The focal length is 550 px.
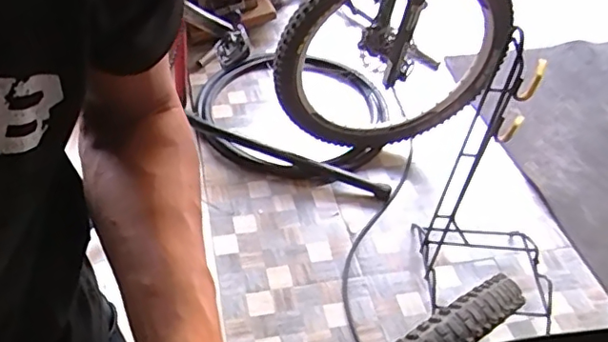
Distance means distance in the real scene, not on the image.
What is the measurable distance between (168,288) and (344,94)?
1864mm

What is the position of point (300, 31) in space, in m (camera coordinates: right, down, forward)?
(-0.010, -0.371, 1.468)

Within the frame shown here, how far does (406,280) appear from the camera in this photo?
1558 mm

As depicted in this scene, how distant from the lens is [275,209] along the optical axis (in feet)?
5.553

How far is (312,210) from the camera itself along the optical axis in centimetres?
171.6

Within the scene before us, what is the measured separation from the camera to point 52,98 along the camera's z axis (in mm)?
263

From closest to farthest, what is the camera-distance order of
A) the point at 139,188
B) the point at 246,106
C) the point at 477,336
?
the point at 139,188
the point at 477,336
the point at 246,106

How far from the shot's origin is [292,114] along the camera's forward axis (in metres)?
1.643

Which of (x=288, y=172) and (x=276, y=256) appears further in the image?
(x=288, y=172)

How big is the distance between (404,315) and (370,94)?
2.904ft

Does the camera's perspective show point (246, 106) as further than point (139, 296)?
Yes

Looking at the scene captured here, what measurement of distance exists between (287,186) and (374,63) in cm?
47.3

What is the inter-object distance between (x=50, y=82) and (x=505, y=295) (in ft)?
2.371

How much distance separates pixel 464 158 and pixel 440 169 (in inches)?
21.29

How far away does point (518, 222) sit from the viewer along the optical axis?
71.37 inches

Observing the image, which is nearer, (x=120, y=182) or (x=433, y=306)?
(x=120, y=182)

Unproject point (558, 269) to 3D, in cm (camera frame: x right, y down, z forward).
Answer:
(73.0, 28.1, 165.0)

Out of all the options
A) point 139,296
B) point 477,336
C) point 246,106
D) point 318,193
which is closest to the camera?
point 139,296

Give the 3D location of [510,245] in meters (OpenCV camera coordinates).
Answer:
(0.582, 0.210, 1.617)

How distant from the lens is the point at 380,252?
162.0 cm

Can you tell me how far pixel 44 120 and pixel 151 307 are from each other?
0.427 ft

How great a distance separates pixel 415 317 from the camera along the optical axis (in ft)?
4.911

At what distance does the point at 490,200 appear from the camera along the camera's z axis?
1.899 m
